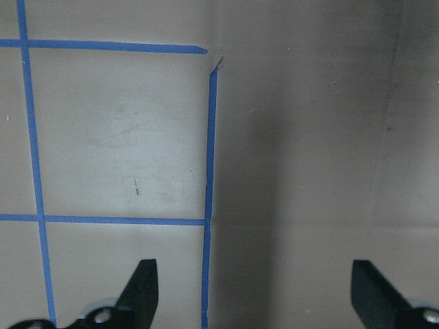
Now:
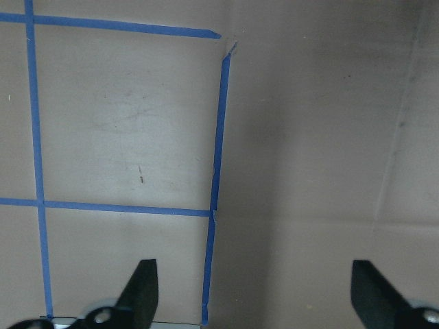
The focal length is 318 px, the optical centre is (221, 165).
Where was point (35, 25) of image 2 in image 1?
[29, 49]
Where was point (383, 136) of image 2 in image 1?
[371, 140]
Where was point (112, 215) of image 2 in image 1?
[110, 227]
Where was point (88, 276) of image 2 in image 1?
[89, 287]
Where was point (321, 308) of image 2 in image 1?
[319, 313]
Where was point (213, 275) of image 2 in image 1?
[211, 283]
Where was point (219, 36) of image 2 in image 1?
[206, 51]
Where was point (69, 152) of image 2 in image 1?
[66, 168]
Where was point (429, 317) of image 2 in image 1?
on the gripper
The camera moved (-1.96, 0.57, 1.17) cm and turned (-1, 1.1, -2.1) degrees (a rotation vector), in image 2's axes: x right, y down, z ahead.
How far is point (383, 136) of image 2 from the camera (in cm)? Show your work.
Match in image 1: (371, 140)
Lens distortion: small
Corrected for the turn = (371, 140) rotated by (1, -1.1, 2.1) degrees = (365, 140)
Shift in x = 365 − 383 = -18 px
Pixels from centre = 365 − 221 = 144 px
Depth = (focal length × move right − pixels from centre × move ahead) ÷ shift = (318 × (-1.96) − 144 × 1.17) ÷ (-18) = (-623.28 − 168.48) ÷ (-18) = -791.76 ÷ (-18) = 44.0 cm
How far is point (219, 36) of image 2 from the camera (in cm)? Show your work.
Match in image 1: (206, 51)
Lens distortion: small
Corrected for the turn = (206, 51) rotated by (1, -1.1, 2.1) degrees = (204, 44)
Shift in x = 204 − 219 = -15 px
Pixels from centre = 204 − 221 = -17 px
Depth = (focal length × move right − pixels from centre × move ahead) ÷ shift = (318 × (-1.96) − (-17) × 1.17) ÷ (-15) = (-623.28 − (-19.89)) ÷ (-15) = -603.39 ÷ (-15) = 40.2 cm
